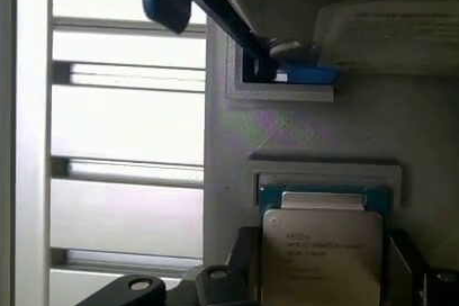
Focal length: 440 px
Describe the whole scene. A metal-topped computer processor with a green edge sits between black gripper jaws at the bottom, in front of a grey surface with shaped recesses. Bright white horizontal slats with dark gaps run down the left side. Blue parts and a translucent or pale object are visible near the top.
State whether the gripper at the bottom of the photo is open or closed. Partly open, with an object between its jaws
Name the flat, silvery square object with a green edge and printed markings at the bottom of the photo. A computer processor (CPU)
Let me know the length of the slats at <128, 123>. 6.4 cm
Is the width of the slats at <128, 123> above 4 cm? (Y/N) N
